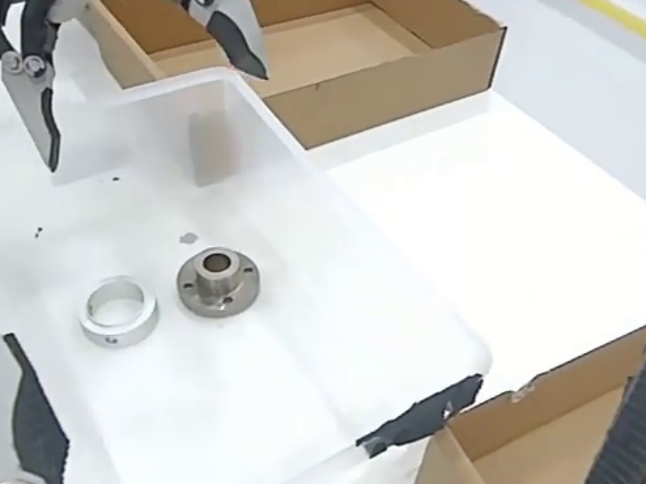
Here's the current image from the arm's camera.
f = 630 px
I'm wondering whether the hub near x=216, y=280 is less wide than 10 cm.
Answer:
Yes
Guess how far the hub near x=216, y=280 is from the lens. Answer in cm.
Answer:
41.7
